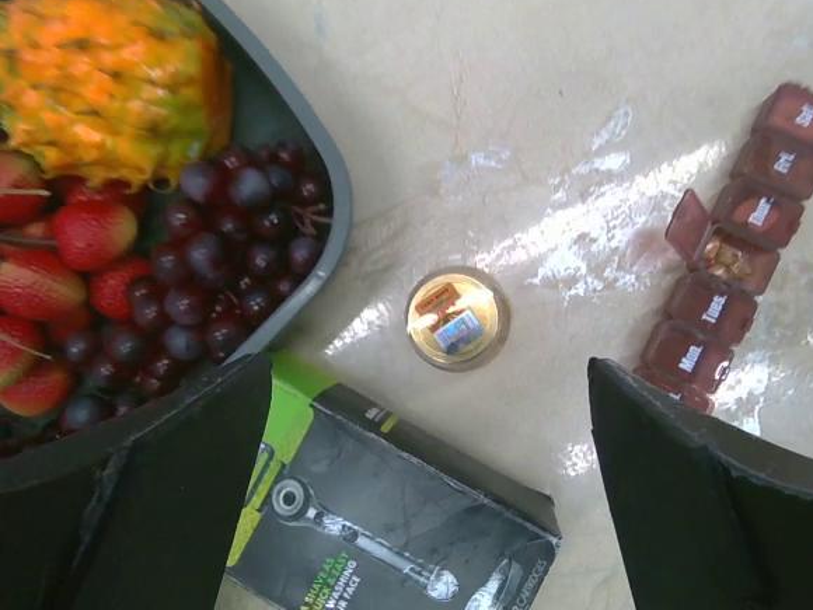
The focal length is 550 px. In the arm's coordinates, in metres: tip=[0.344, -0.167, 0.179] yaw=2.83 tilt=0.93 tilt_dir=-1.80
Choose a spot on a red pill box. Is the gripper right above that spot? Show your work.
Red pill box: pixel (795, 112)
Where the gripper would land: (454, 354)
Offset right in the image ~ 0.174 m
Offset up in the image ~ 0.123 m
Image right, in the arm's axes = (cos(yaw), sin(yaw)) = (cos(2.83), sin(2.83)) = (-0.952, 0.307)
Image up, in the arm's axes = (-sin(yaw), cos(yaw)) = (-0.307, -0.952)
Move = offset right * image right + offset up * image up = 0.174 * (-0.952, 0.307) + 0.123 * (-0.307, -0.952) = (-0.203, -0.064) m
New position = tip + move = (0.344, -0.167) + (-0.203, -0.064) = (0.141, -0.231) m
Distance to move = sqrt((-0.203)**2 + (-0.064)**2) = 0.213 m
Lined up (within 0.02 m)? 0.213 >= 0.02, so no
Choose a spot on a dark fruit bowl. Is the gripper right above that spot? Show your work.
Dark fruit bowl: pixel (272, 112)
Where the gripper would land: (454, 354)
Offset right in the image ~ -0.116 m
Offset up in the image ~ 0.136 m
Image right, in the arm's axes = (cos(yaw), sin(yaw)) = (cos(2.83), sin(2.83)) = (-0.952, 0.307)
Image up, in the arm's axes = (-sin(yaw), cos(yaw)) = (-0.307, -0.952)
Move = offset right * image right + offset up * image up = -0.116 * (-0.952, 0.307) + 0.136 * (-0.307, -0.952) = (0.069, -0.165) m
New position = tip + move = (0.344, -0.167) + (0.069, -0.165) = (0.413, -0.332) m
Distance to move = sqrt(0.069**2 + (-0.165)**2) = 0.179 m
Lined up (within 0.02 m)? 0.179 >= 0.02, so no
